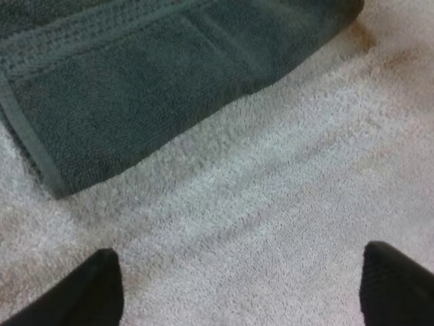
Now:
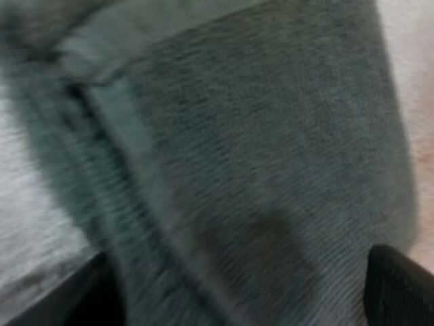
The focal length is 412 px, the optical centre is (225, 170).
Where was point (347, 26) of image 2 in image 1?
out of view
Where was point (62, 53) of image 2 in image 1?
out of view
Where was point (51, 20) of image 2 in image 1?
out of view
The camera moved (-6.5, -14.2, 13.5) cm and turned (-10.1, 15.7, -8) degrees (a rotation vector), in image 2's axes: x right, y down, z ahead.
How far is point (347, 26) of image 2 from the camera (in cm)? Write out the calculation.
Same point in image 1: out of view, so can't triangulate
Depth by eye ~ 14.7 cm
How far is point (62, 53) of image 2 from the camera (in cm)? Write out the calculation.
Same point in image 1: out of view, so can't triangulate
Depth by eye ~ 8.1 cm
